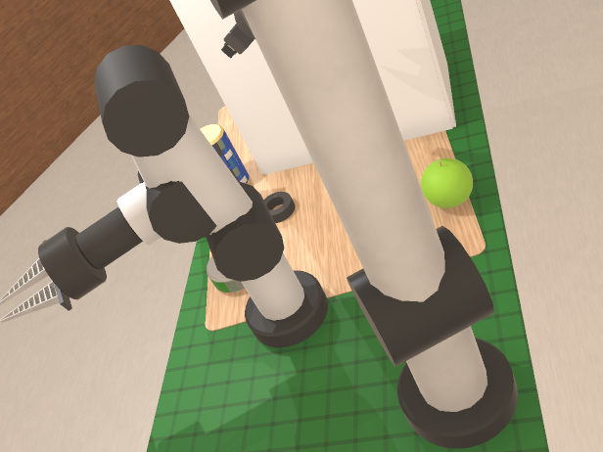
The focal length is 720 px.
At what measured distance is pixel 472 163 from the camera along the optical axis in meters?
1.164

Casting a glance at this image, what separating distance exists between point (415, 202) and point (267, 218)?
1.007 ft

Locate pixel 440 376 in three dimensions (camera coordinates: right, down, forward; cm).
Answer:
(15.0, 16.2, 78.6)

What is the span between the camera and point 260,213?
92.0 centimetres

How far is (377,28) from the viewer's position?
3.661ft

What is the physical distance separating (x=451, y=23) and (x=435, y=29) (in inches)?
9.76

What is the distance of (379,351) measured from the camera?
974 millimetres

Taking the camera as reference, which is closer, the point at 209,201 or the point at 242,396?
the point at 209,201

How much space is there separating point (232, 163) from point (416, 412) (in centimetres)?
61.2

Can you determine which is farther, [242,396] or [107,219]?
[242,396]

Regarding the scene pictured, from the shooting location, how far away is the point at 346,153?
0.591 meters

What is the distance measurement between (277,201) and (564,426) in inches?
37.02

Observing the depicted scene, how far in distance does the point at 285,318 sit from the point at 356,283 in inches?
12.40

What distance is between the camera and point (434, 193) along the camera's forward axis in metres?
1.073

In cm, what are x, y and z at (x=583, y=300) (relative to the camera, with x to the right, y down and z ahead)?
(74.2, 19.7, 191.8)

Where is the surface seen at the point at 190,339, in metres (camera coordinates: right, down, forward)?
(-0.171, 0.176, 1.116)

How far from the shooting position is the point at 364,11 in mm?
1096

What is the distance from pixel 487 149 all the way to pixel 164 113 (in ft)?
1.984

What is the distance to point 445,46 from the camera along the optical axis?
1.429 meters

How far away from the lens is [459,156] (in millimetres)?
1188
